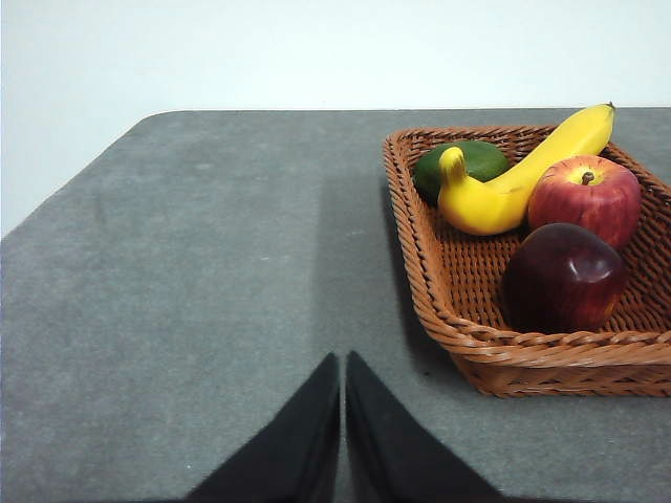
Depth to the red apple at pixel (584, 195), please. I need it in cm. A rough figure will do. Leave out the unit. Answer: 31
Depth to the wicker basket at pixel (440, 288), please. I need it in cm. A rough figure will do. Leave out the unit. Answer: 25
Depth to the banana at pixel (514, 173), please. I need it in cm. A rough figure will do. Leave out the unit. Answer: 37
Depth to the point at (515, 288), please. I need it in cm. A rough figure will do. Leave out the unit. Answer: 27
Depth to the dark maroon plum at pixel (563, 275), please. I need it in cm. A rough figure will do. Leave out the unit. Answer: 25
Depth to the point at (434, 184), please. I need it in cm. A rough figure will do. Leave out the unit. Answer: 40
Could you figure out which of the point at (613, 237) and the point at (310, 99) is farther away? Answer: point at (310, 99)
